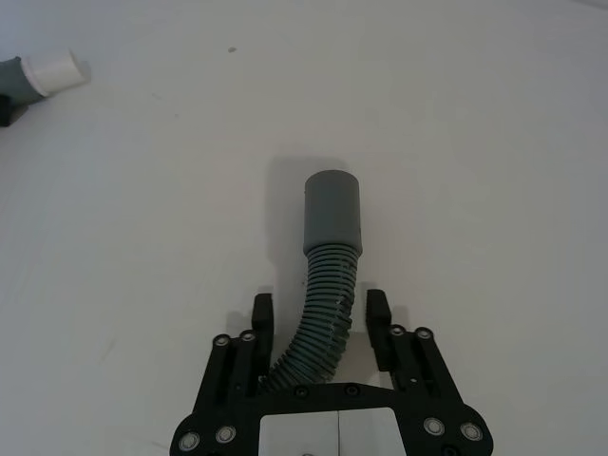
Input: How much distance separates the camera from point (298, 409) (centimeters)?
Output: roughly 10.8 centimeters
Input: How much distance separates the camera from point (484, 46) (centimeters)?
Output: roughly 24.3 centimeters
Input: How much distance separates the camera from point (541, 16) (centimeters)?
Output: roughly 25.1 centimeters
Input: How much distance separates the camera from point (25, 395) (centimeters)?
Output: roughly 16.6 centimeters
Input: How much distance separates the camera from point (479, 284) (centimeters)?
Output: roughly 18.5 centimeters
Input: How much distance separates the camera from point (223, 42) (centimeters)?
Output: roughly 24.5 centimeters
